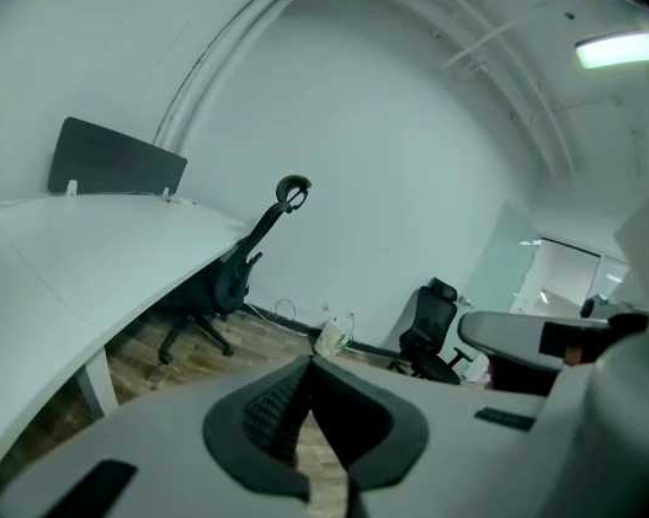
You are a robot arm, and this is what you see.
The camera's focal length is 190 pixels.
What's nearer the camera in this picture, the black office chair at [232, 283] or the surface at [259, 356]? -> black office chair at [232, 283]
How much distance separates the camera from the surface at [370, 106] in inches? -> 48.3
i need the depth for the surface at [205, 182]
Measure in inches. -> 44.0
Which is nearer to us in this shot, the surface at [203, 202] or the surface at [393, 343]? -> surface at [203, 202]
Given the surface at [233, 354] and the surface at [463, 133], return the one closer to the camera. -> surface at [233, 354]
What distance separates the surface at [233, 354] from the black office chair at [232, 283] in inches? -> 21.8
